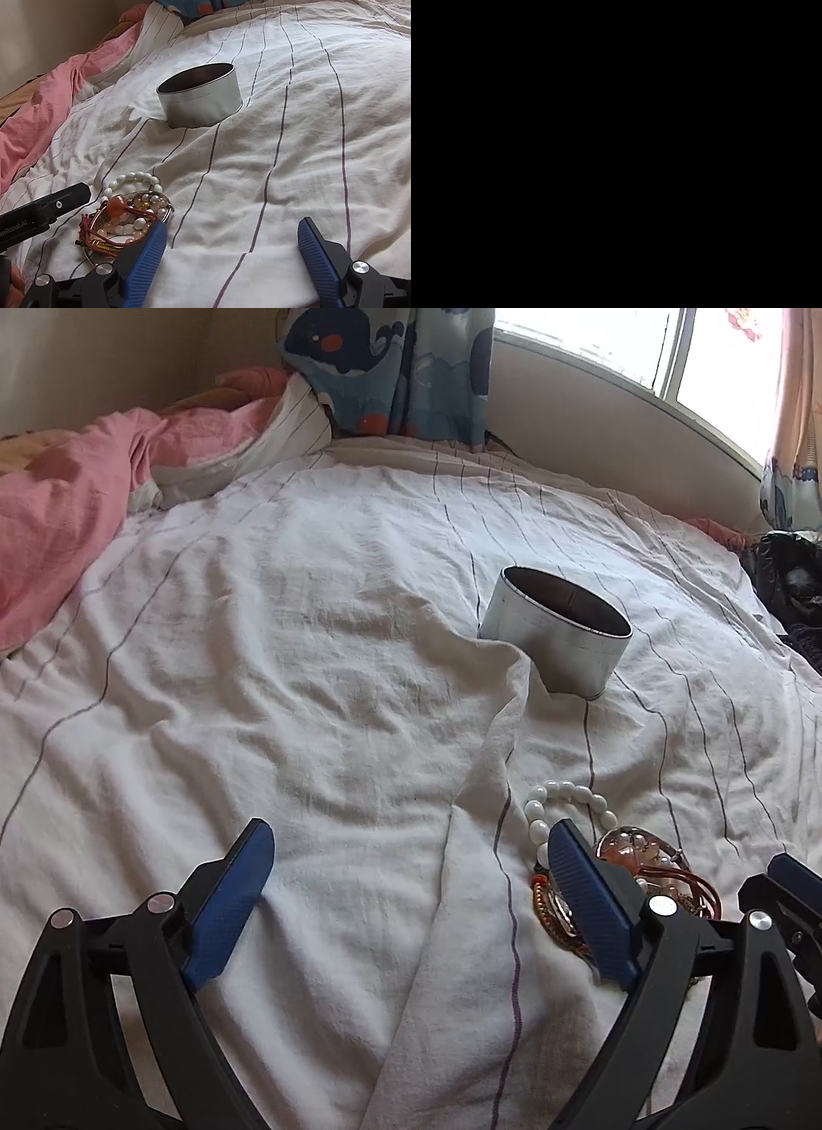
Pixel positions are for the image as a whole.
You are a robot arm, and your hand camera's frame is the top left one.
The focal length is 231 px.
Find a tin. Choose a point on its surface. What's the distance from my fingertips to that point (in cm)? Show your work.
Where the fingertips would meet: at (233, 229), depth ≈ 12.9 cm
Tin: at (201, 95), depth ≈ 23.1 cm
Forward = object depth - fingertip depth = 23.1 - 12.9 = 10.2 cm
Right of the fingertips ≈ -3.3 cm
Down from the fingertips ≈ -11.1 cm
Total distance = √(forward² + right² + down²) = √(10.2² + (-3.3)² + (-11.1)²) = 15.4 cm
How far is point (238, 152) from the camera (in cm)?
18.9
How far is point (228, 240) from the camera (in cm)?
13.4
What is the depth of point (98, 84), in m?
0.58
